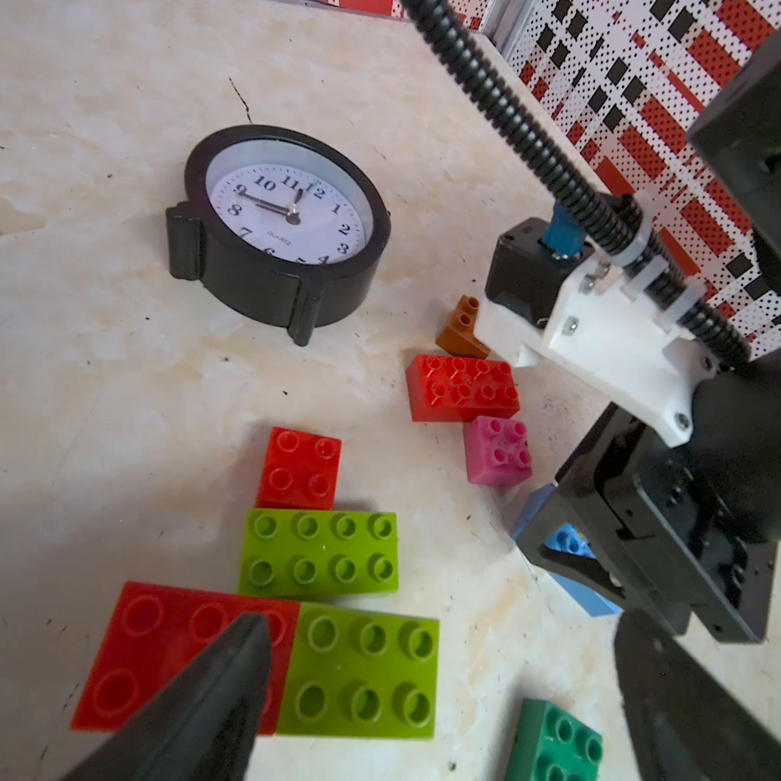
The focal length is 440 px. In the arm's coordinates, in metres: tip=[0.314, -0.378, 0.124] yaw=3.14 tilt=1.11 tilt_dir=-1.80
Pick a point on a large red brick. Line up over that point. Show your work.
Large red brick: at (146, 643)
Spot straight below the gripper: (368, 655)
Offset right in the picture ~ -0.060 m
Offset up in the picture ~ 0.001 m
Picture right, in the arm's axes = (cos(yaw), sin(yaw)) = (cos(3.14), sin(3.14)) = (-1.000, 0.002)
Picture up, in the arm's axes = (-sin(yaw), cos(yaw)) = (-0.002, -1.000)
Move = offset right * picture right + offset up * picture up = -0.060 * (-1.000, 0.002) + 0.001 * (-0.002, -1.000) = (0.060, -0.001) m
Goal = tip + move = (0.314, -0.378) + (0.060, -0.001) = (0.374, -0.379) m
Distance to move = sqrt(0.060**2 + (-0.001)**2) = 0.060 m
Already lined up (within 0.02 m)? 0.060 >= 0.02, so no
